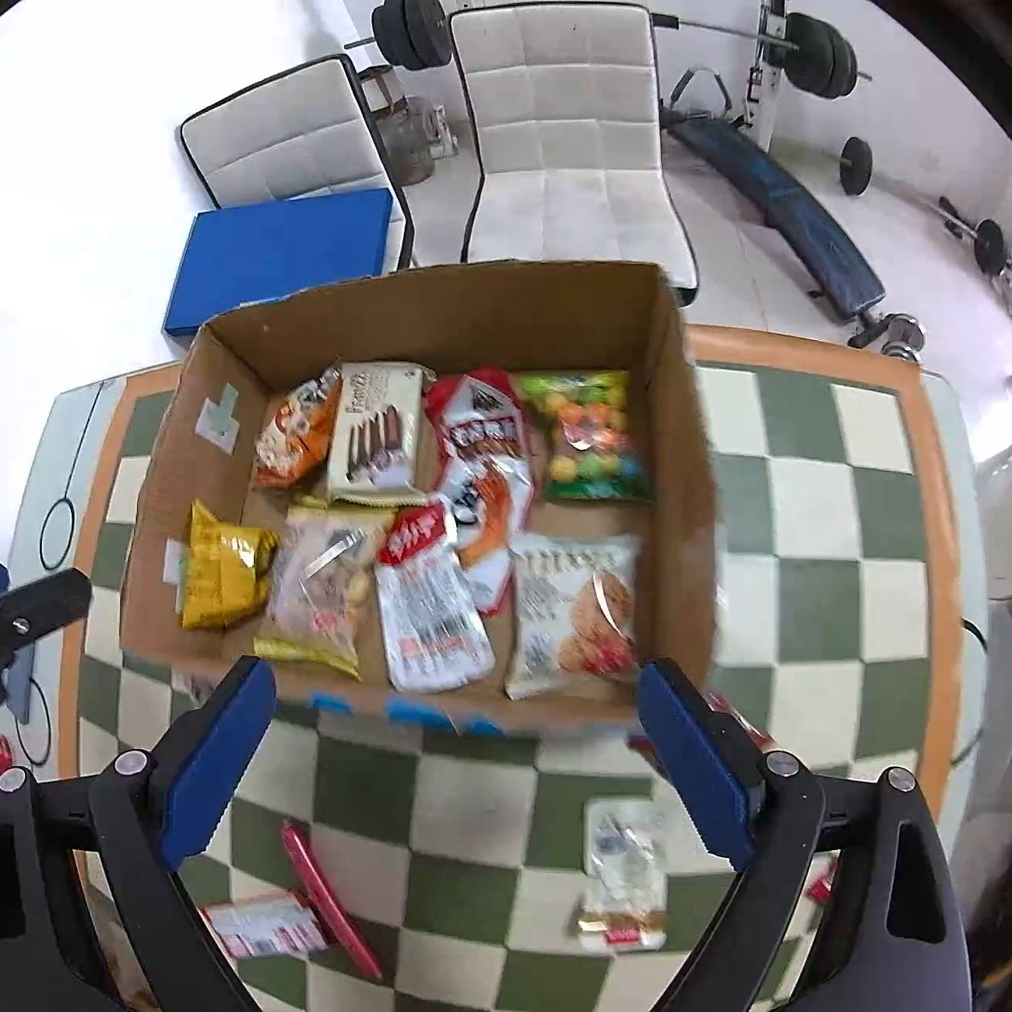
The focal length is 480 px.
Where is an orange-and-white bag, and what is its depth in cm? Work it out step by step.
Pixel: (295, 437)
Edge pixels: (266, 487), (340, 372)
Span in the image = √((340 − 266)² + (487 − 372)²) = 137 px
Real span ≈ 10.1 cm
Depth = focal length × real span ÷ span in the image = 480 × 10.1 ÷ 137 = 35.4 cm
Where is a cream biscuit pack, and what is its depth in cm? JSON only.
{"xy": [377, 437], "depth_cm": 32.1}
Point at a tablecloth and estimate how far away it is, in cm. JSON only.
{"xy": [840, 499], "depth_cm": 26.5}
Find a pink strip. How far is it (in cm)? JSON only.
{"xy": [330, 904], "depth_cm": 26.6}
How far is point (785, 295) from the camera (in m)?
1.035
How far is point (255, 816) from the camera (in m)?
0.306
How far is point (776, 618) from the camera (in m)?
0.260
